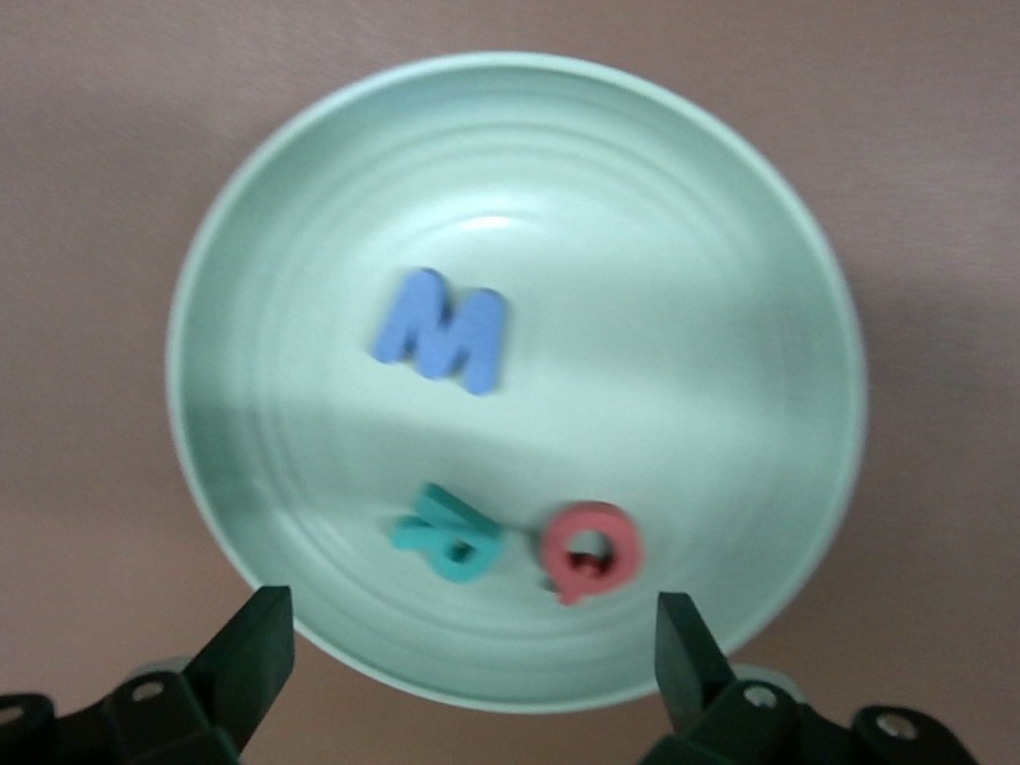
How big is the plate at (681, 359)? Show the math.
Actual span: about 19.5 cm
Edge pixels: (168, 382), (863, 382)
Span in the image = 863 - 168 = 695 px
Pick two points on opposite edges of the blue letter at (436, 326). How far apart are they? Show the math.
Actual span: about 3.5 cm
Edge pixels: (390, 311), (501, 348)
Span in the image = sqrt((501 - 390)^2 + (348 - 311)^2) = 117 px
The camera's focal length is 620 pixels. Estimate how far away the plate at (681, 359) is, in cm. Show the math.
Distance from the camera = focal length * actual span / span in the image = 620 * 19.5 / 695 = 17.4 cm
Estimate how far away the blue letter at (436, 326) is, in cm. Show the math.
Distance from the camera = focal length * actual span / span in the image = 620 * 3.5 / 117 = 18.5 cm
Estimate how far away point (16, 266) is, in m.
0.206
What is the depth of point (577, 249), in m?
0.183
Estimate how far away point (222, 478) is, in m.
0.199
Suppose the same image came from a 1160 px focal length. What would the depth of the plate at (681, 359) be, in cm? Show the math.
Distance from the camera = focal length * actual span / span in the image = 1160 * 19.5 / 695 = 32.5 cm
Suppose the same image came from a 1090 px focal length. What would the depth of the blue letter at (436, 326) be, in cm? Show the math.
Distance from the camera = focal length * actual span / span in the image = 1090 * 3.5 / 117 = 32.6 cm
